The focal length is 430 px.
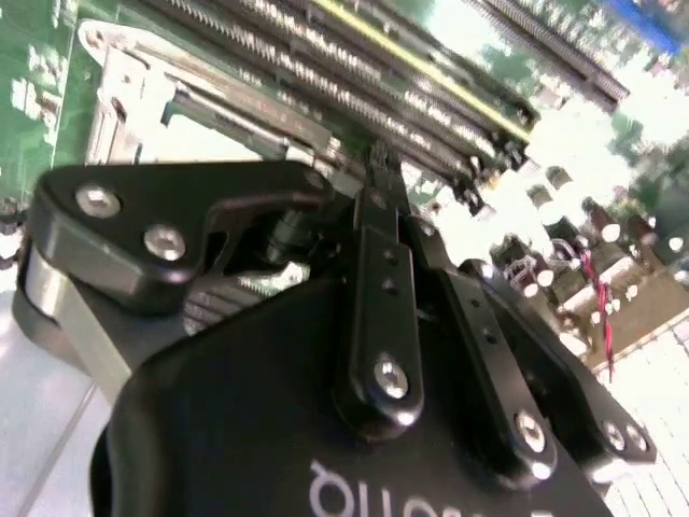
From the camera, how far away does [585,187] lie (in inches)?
6.20

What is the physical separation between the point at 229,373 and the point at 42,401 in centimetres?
14.6

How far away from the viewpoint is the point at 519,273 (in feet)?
0.56

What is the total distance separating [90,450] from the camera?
0.16m

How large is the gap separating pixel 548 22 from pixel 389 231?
79 millimetres

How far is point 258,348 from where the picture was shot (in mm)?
71

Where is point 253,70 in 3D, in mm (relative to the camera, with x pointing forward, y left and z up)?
(133, 28, 58)

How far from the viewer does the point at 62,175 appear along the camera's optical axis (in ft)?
0.24

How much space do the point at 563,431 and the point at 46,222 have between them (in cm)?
11.0

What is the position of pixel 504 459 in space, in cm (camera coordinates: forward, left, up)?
(6.9, -2.7, -3.3)

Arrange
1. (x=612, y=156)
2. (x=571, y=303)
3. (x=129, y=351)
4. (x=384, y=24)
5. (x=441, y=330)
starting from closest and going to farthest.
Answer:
1. (x=129, y=351)
2. (x=441, y=330)
3. (x=384, y=24)
4. (x=612, y=156)
5. (x=571, y=303)

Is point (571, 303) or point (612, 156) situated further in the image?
point (571, 303)

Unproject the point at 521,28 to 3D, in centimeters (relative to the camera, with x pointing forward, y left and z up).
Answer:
(12.0, -5.1, 6.5)

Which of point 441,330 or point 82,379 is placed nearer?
point 441,330

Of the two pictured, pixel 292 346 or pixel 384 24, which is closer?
pixel 292 346

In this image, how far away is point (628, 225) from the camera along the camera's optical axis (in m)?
0.16

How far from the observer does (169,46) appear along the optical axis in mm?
129

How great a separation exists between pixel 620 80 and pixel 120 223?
148 millimetres

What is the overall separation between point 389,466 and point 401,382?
1.3 centimetres

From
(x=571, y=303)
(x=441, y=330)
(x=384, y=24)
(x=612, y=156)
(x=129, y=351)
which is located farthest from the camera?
(x=571, y=303)

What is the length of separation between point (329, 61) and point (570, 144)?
0.09 m

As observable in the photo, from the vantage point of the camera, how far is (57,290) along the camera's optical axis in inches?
2.96

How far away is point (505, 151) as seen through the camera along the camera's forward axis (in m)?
0.13
